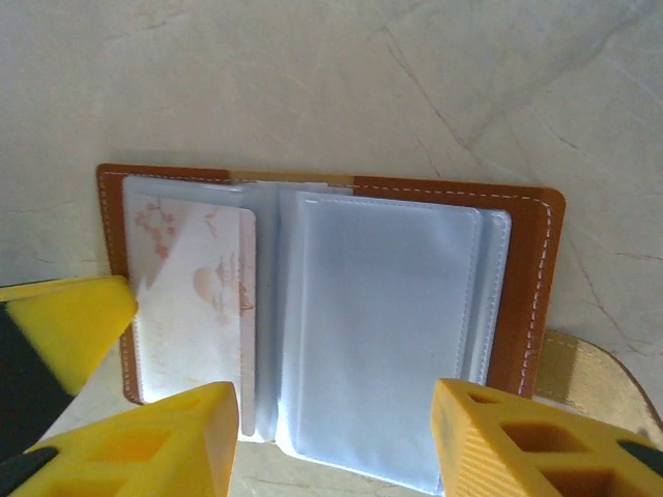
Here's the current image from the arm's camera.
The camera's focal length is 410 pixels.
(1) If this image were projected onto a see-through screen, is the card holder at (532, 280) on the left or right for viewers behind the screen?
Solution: left
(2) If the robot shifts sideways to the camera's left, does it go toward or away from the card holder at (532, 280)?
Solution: away from
